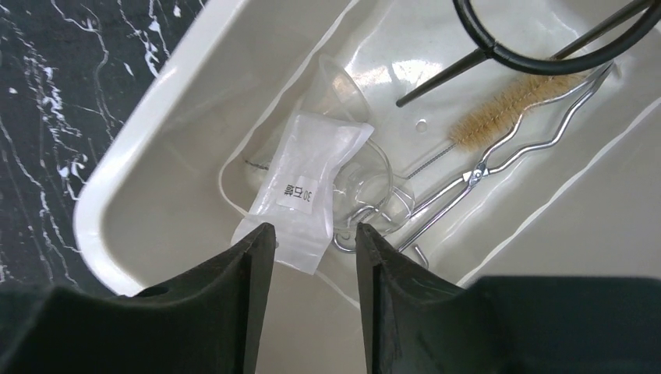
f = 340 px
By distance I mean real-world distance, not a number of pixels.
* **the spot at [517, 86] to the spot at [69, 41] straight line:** 34 centimeters
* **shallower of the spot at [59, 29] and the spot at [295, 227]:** the spot at [295, 227]
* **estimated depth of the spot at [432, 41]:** 24 centimeters
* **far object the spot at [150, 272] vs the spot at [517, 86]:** the spot at [517, 86]
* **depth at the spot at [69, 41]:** 26 centimeters
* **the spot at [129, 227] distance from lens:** 15 centimeters
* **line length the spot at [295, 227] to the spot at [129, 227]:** 8 centimeters
